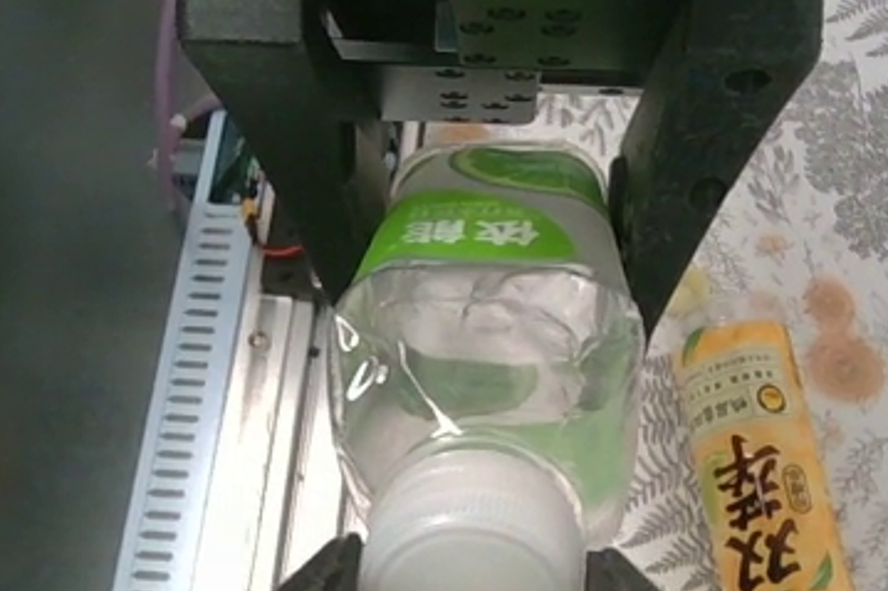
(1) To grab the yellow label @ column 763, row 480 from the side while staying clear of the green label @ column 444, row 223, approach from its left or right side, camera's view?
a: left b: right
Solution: b: right
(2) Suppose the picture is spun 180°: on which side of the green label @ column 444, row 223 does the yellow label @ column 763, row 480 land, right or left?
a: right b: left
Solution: b: left
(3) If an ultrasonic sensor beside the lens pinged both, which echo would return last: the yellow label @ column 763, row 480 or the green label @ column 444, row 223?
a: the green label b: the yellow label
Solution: b: the yellow label
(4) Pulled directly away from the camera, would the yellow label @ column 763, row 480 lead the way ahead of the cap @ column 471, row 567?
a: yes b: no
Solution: a: yes
